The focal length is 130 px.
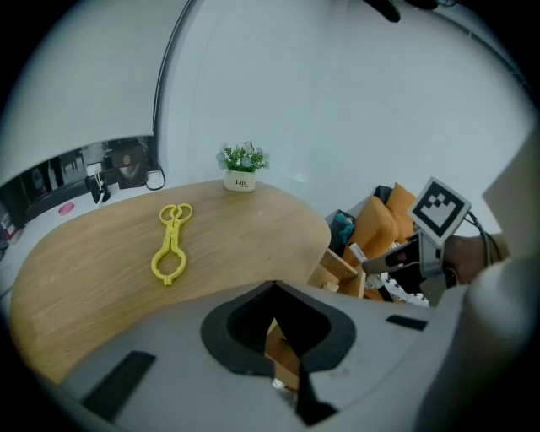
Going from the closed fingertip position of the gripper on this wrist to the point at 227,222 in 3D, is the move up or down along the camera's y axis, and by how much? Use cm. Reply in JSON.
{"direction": "up", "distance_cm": 3.8}

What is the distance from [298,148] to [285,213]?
93.4 centimetres

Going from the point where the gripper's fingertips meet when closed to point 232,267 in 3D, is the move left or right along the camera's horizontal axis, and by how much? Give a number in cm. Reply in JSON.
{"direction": "left", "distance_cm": 7.8}

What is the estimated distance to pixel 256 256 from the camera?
0.815 ft

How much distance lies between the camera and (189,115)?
381 millimetres

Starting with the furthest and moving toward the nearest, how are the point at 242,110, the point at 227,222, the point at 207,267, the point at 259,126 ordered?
the point at 259,126, the point at 242,110, the point at 227,222, the point at 207,267

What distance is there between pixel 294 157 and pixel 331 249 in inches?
35.29

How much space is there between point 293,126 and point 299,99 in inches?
9.29

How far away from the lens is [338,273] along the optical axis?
374mm

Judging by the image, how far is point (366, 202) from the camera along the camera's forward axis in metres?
0.918

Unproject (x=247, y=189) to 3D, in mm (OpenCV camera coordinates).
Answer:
(-92, -103, 477)

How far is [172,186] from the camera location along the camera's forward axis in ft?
1.606

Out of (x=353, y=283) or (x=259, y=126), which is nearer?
(x=353, y=283)

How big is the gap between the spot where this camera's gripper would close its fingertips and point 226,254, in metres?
0.157

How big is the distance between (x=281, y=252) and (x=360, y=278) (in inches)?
10.30

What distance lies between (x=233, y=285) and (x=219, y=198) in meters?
0.295

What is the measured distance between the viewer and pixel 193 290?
15.9cm

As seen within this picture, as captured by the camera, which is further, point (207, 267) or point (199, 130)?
point (199, 130)

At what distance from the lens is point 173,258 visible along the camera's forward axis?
18.9 centimetres

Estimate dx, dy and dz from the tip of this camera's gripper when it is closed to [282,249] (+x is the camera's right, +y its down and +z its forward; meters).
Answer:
(0.016, 0.021, 0.171)

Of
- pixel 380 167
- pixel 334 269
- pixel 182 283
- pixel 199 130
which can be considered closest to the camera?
pixel 182 283

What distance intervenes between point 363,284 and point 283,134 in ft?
3.471

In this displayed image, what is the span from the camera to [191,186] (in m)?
0.419

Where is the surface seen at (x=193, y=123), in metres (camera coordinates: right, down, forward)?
(-0.326, -0.389, 0.415)

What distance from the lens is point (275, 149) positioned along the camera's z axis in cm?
94.4

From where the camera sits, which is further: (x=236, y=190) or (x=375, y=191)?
(x=375, y=191)

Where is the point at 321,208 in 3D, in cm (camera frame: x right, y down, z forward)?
(48.9, -7.4, 121.1)
